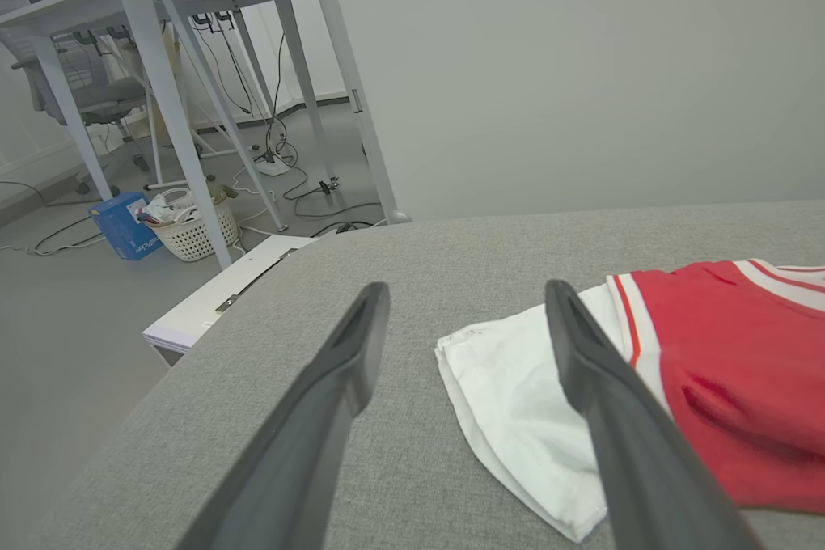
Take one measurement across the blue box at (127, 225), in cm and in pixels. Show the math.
Real size ~ 20.9 cm
Opposite edges: (113, 197), (143, 257)
Size in pixels = sqrt((143 - 113)**2 + (257 - 197)**2) = 67 px
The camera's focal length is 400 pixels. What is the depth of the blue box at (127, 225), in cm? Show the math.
Distance = focal length * real size / size in pixels = 400 * 20.9 / 67 = 124.8 cm
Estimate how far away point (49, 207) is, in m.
2.086
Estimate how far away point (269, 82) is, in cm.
248.3
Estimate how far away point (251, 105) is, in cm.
245.4
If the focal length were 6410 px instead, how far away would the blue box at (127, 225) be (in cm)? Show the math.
Distance = focal length * real size / size in pixels = 6410 * 20.9 / 67 = 1999.5 cm
